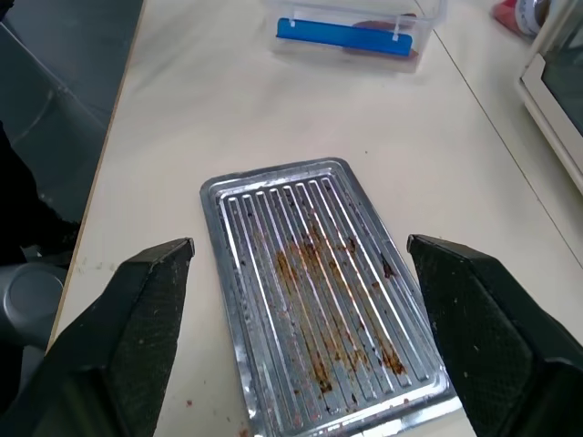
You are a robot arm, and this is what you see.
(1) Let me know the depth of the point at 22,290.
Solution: 14.7 in
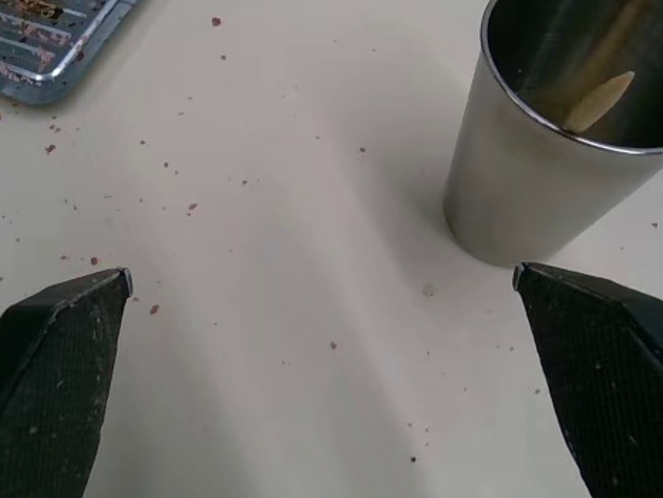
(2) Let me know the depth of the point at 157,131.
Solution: 9.4 in
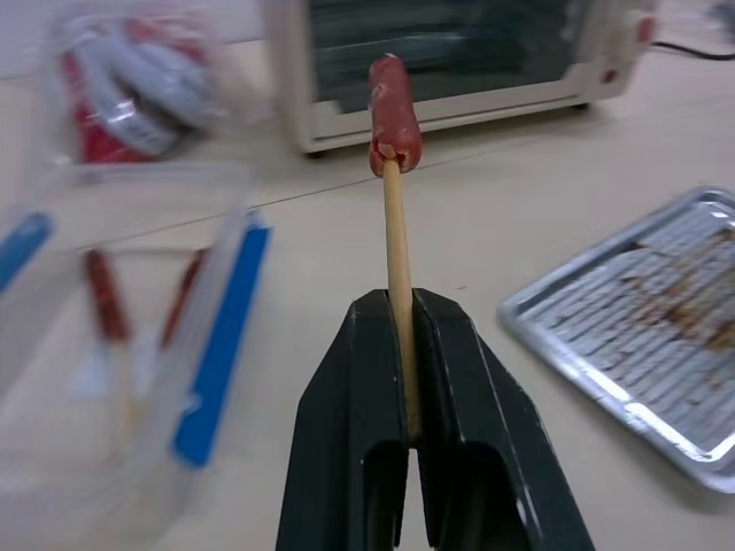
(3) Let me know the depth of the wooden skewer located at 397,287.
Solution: 3.7 in
